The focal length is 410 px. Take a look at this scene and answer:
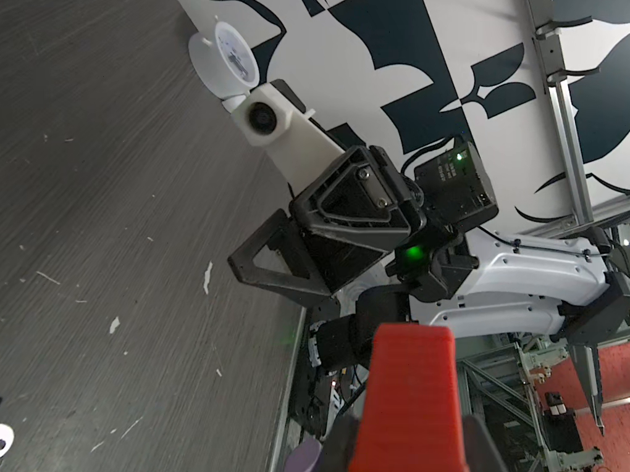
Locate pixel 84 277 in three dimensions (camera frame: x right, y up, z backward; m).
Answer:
(-0.168, -0.027, -0.360)

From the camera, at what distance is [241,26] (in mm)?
642

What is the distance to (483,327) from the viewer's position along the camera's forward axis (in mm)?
468

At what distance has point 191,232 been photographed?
1.535 ft

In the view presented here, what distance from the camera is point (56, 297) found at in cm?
33.9

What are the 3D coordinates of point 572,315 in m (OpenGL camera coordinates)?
(0.299, -0.088, -0.436)

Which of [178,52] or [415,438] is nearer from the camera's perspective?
[415,438]

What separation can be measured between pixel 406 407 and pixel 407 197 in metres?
0.204

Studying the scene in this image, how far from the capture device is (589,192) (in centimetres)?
71.4

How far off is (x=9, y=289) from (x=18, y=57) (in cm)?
17.1

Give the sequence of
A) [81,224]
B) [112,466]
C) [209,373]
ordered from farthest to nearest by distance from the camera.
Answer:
[209,373] > [81,224] > [112,466]

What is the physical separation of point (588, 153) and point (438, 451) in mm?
782

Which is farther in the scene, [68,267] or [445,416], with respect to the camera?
[68,267]

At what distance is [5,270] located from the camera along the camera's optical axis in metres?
0.318

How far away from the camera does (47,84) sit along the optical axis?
1.248 ft

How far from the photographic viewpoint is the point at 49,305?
0.334 metres

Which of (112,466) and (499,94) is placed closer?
(112,466)

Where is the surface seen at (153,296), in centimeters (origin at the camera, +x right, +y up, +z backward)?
(-13.5, -4.8, -40.6)

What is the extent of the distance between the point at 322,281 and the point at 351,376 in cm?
41.0

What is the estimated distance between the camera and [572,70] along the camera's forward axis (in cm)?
57.9

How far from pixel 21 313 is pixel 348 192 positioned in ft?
0.737

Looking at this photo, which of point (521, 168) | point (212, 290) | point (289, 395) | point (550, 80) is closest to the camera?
point (212, 290)

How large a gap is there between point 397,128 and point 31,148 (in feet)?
1.659
